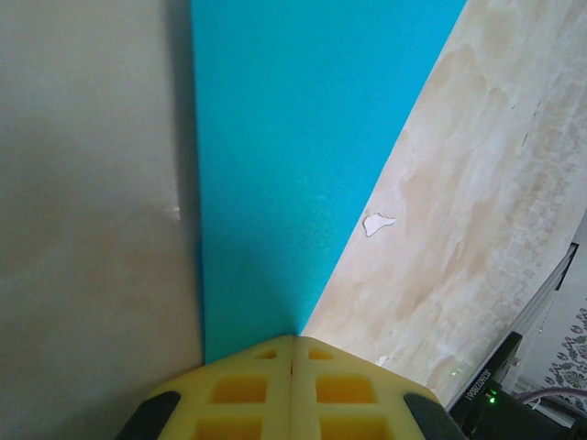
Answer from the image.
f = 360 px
Input: Is the small white fleck at [376, 223] left or right of the gripper, and by how much? Use m. Reply in plain English.
Output: Measured sideways from the fingers, the position of the small white fleck at [376, 223] is 0.024 m to the right.
Input: Tell me the gap between the fingertips and the paper plane at [284, 155]. Use m. Reply in plain English.
Output: Measured at the fingertips, my distance to the paper plane at [284, 155] is 0.055 m.
Input: Depth estimate for the small white fleck at [376, 223], please. Use m. Reply in plain English.
Output: The small white fleck at [376, 223] is at a depth of 0.102 m.
